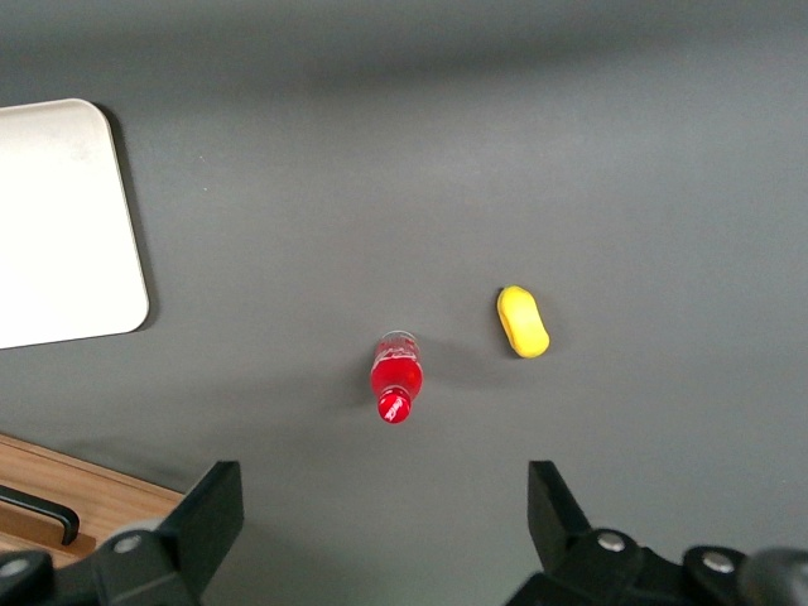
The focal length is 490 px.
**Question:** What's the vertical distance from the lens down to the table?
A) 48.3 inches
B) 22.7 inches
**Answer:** B) 22.7 inches

